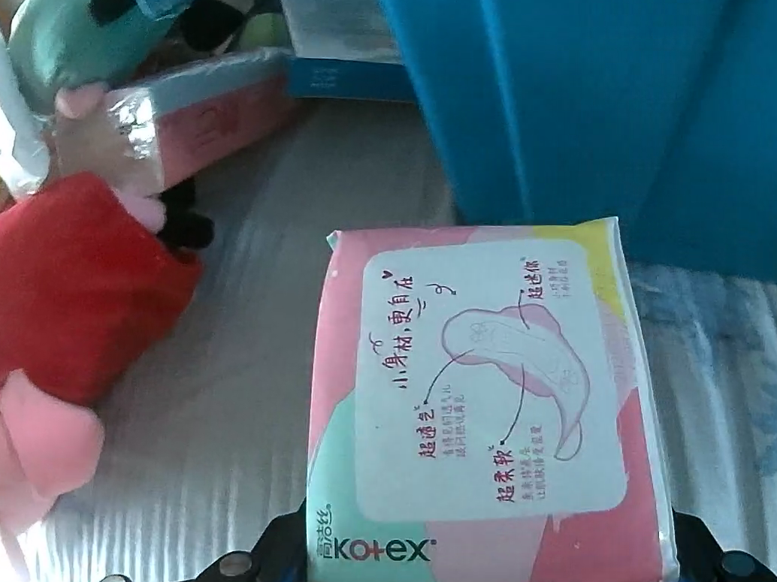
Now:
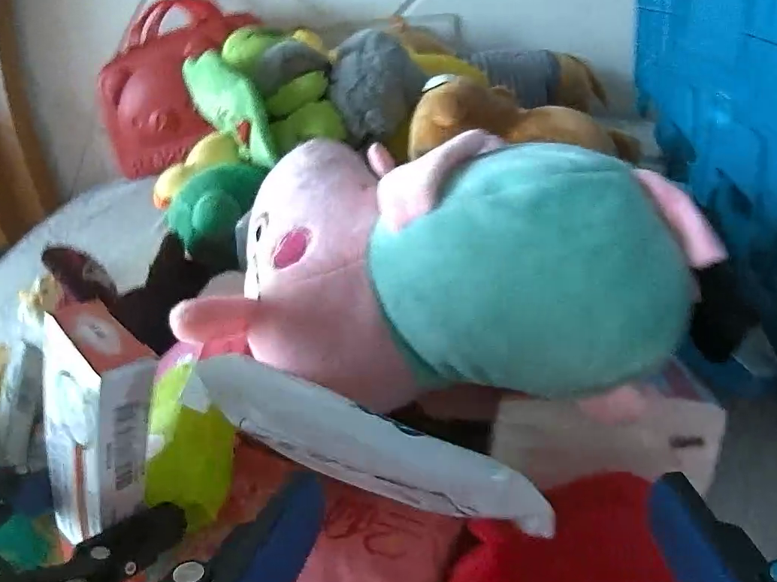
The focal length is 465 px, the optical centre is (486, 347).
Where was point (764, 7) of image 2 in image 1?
out of view
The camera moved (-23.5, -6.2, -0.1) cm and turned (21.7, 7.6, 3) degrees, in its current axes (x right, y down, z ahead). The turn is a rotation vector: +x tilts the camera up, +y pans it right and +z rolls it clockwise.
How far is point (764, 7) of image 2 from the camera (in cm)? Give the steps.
Same point in image 1: out of view, so can't triangulate
Depth by eye ≈ 17.4 cm
